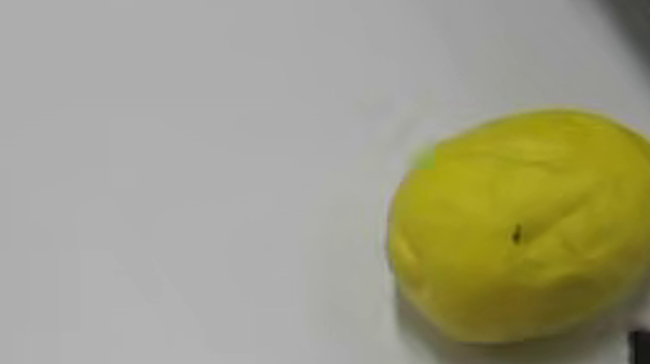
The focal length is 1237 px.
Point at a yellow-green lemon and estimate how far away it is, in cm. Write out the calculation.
Pixel: (529, 226)
Opposite edges: (501, 120), (561, 331)
Size in pixels = sqrt((561 - 501)^2 + (331 - 120)^2) = 219 px
Actual size ≈ 6.1 cm
Distance = focal length * actual size / size in pixels = 1237 * 6.1 / 219 = 34.5 cm
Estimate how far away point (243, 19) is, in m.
0.452
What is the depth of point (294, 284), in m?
0.387
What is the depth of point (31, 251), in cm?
39.9
